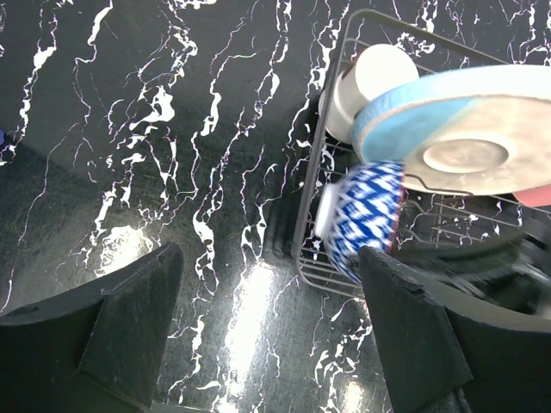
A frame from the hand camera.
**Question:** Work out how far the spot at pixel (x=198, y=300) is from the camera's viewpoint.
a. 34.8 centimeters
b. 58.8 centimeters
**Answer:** a.

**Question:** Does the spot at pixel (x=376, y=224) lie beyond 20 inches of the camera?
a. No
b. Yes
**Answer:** a.

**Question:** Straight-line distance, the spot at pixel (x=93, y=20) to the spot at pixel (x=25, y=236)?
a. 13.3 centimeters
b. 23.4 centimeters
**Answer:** b.

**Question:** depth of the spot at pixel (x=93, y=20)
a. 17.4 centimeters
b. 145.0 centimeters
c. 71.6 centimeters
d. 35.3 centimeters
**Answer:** d.

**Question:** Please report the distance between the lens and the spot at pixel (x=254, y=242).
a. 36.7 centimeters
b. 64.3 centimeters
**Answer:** a.

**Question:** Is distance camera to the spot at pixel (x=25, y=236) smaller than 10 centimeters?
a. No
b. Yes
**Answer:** a.

